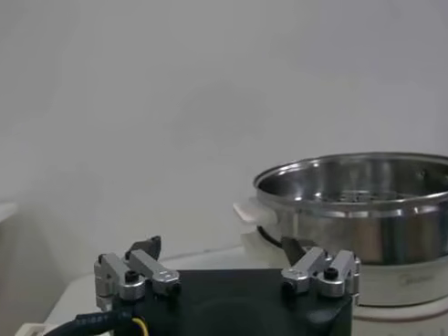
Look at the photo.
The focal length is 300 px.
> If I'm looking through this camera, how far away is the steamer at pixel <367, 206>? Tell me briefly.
It's about 0.326 m away.
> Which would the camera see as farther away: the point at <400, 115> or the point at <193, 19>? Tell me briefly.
The point at <400, 115> is farther.
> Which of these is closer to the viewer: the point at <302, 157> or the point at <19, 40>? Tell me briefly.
Going with the point at <19, 40>.
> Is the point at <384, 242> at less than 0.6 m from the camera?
yes
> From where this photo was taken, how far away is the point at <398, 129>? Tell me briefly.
About 0.784 m from the camera.
